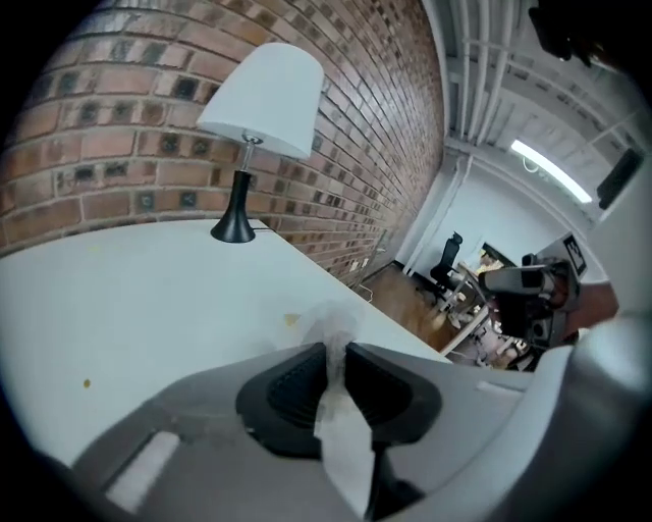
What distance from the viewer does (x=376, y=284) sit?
1.989 m

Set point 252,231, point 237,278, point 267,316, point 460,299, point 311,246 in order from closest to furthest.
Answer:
point 267,316 < point 237,278 < point 252,231 < point 311,246 < point 460,299

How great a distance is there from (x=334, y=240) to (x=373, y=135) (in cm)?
58.4

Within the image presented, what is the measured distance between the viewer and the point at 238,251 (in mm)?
261

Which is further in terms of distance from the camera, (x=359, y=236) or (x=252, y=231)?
(x=359, y=236)

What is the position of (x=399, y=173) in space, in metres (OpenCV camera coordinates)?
(0.546, -0.730, 1.061)

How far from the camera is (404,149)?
2.959ft

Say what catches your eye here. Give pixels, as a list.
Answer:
- white table [133, 295]
- tuft [329, 324]
- white shade [263, 97]
- crumpled white tissue [341, 433]

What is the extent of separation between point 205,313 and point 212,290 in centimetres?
3.9

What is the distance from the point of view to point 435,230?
2422mm

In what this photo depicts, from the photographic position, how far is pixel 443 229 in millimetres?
2366

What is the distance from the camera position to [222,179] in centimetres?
30.5

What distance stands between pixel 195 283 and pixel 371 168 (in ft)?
2.954

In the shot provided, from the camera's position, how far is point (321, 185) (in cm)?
56.7

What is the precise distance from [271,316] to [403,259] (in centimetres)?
310.6

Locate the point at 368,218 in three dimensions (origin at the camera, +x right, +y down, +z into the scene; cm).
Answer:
(26.7, -33.6, 106.3)

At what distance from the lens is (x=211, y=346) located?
11.3 cm

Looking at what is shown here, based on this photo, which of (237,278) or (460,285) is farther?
(460,285)
